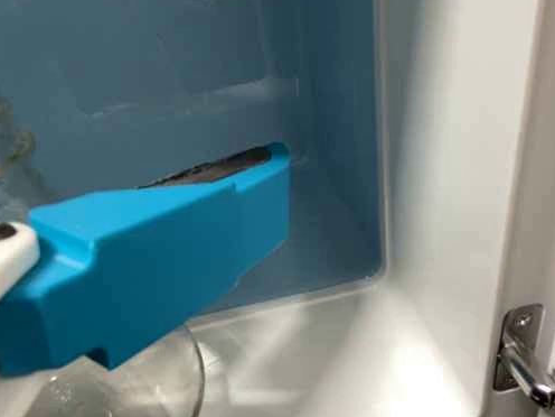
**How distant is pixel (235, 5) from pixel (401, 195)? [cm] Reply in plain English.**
approx 15.0 cm

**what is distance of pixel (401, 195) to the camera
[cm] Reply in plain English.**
I'd estimate 19.0 cm.

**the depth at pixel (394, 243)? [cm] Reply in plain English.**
Around 20.9 cm.

